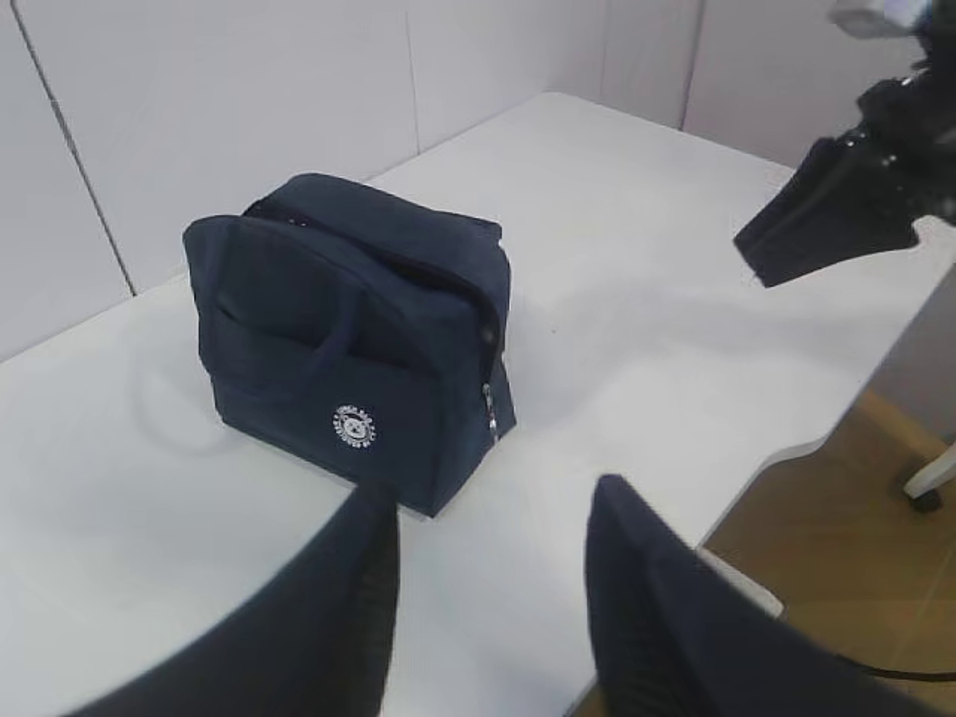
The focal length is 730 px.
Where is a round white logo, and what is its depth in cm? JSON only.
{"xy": [353, 424], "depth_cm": 49.6}
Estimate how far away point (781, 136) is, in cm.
134.6
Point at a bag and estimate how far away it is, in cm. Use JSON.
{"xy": [353, 302], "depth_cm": 43.9}
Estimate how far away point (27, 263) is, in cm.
63.5
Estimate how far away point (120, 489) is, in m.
0.561
